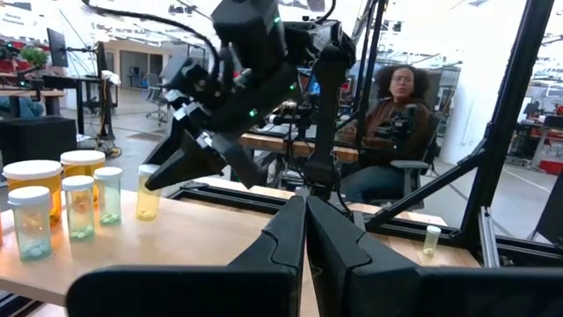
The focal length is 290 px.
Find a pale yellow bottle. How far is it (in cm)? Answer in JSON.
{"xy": [148, 194], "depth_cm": 30.8}
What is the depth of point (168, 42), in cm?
495.0
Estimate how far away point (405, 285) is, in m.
0.039
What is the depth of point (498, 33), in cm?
406.8
